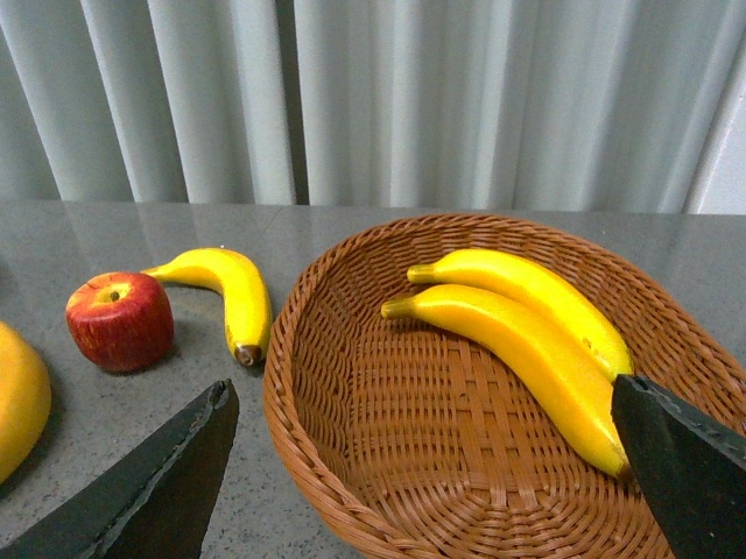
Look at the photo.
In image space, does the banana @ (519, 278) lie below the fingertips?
no
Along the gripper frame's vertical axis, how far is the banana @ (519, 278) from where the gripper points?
110 mm down
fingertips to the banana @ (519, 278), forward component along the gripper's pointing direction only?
~245 mm
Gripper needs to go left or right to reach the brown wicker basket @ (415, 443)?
right
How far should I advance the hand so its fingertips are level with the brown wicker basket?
~115 mm
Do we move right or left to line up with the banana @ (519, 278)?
right
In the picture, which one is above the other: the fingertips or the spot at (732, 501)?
the fingertips
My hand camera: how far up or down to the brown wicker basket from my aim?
149 mm down
